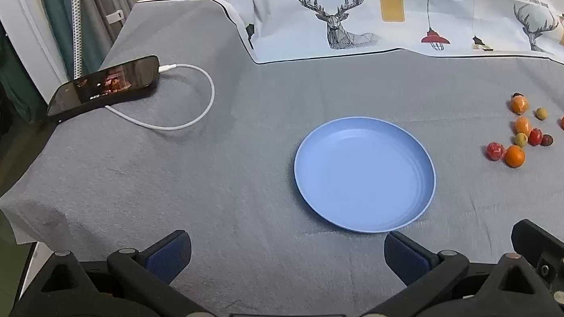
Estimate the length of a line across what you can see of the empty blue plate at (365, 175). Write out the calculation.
True size ≈ 20.0 cm
Edge pixels: (293, 161), (435, 188)
Size in pixels = √((435 - 293)² + (188 - 161)²) = 145 px
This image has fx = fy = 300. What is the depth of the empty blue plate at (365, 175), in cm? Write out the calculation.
Distance = focal length · true size / size in pixels = 300 · 20.0 / 145 = 41.4 cm
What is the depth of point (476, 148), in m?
0.429
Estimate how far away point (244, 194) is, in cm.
37.7
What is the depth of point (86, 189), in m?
0.240
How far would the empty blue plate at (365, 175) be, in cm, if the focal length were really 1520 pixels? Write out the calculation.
Distance = focal length · true size / size in pixels = 1520 · 20.0 / 145 = 209.7 cm
